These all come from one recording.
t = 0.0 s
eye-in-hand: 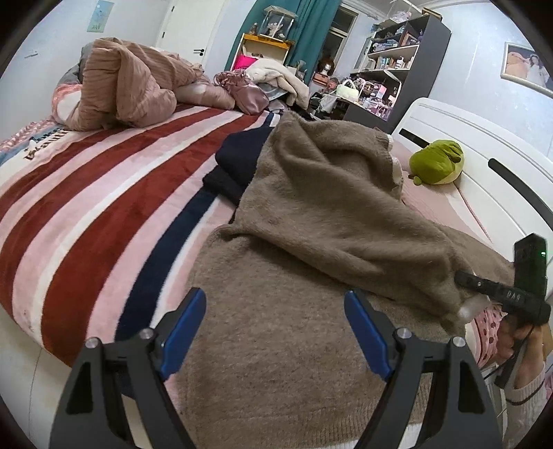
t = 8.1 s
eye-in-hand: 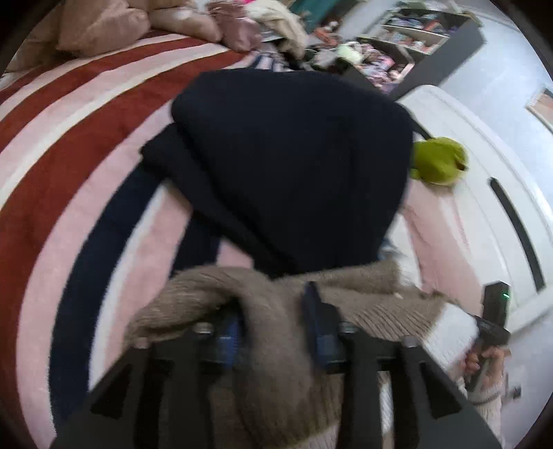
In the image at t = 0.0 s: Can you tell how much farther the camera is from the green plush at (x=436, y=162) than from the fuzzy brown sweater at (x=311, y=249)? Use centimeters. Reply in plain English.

Along the optical axis, the green plush at (x=436, y=162) is offset behind the fuzzy brown sweater at (x=311, y=249) by 39.6 centimeters.

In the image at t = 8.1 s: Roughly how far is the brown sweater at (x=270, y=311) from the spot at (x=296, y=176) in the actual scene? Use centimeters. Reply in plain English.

In the real scene, the brown sweater at (x=270, y=311) and the spot at (x=296, y=176) are separated by 10.9 centimeters, point to point.

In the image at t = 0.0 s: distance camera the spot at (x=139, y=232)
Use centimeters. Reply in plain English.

The camera is separated from the spot at (x=139, y=232) by 22.3 centimeters.

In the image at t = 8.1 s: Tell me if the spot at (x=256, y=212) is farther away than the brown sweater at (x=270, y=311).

yep

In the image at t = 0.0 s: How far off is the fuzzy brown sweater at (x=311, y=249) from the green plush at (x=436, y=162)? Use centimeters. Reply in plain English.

The real-world distance between the green plush at (x=436, y=162) and the fuzzy brown sweater at (x=311, y=249) is approximately 78.0 centimeters.

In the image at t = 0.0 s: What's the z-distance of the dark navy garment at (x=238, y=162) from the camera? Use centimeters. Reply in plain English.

From the lens, the dark navy garment at (x=238, y=162) is about 33.3 centimeters away.

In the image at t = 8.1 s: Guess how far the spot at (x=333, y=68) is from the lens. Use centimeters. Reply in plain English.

From where the picture was taken, the spot at (x=333, y=68) is about 119.0 centimeters away.

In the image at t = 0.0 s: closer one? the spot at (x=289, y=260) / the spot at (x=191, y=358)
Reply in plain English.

Between the spot at (x=289, y=260) and the spot at (x=191, y=358), the lens is nearest to the spot at (x=191, y=358).

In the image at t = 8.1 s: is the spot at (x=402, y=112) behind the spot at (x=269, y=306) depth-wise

yep

